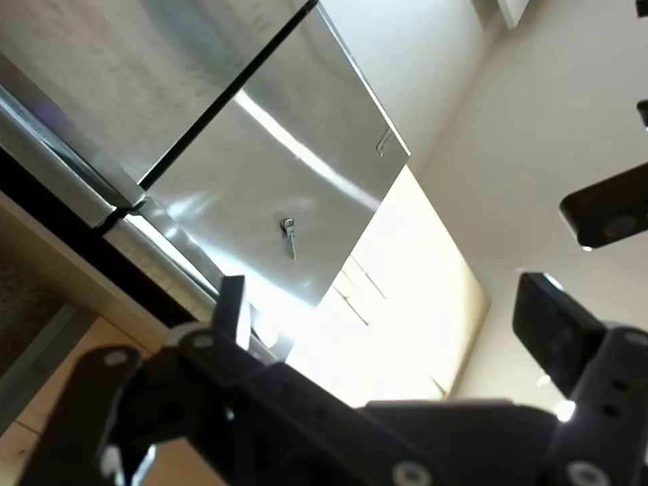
Query: What's the distance to the spot at pixel x=255, y=78 from the camera position (metres)?
Result: 1.07 m
Query: What's the distance to the fridge located at x=287, y=176 from the camera position (metres)?
Result: 1.18 m
Query: Is it the spot at pixel x=533, y=222 or the spot at pixel x=238, y=231 that's closer to the camera?
Result: The spot at pixel x=238, y=231
Query: Which one's further back, the spot at pixel x=392, y=164 or the spot at pixel x=316, y=398?
Result: The spot at pixel x=392, y=164
Query: the depth at the spot at pixel x=582, y=51 (metres)?
Result: 2.49 m
Query: What's the z-distance of the spot at pixel x=358, y=104 from the camera (metres)?
Result: 1.35 m
Query: Compute the norm of the vector from the spot at pixel x=255, y=78 to the spot at pixel x=582, y=51. Report lengths in metres.
Result: 2.06 m
Query: Distance of the spot at pixel x=358, y=104 relative to the fridge located at x=287, y=176 (metres)?
Result: 0.33 m
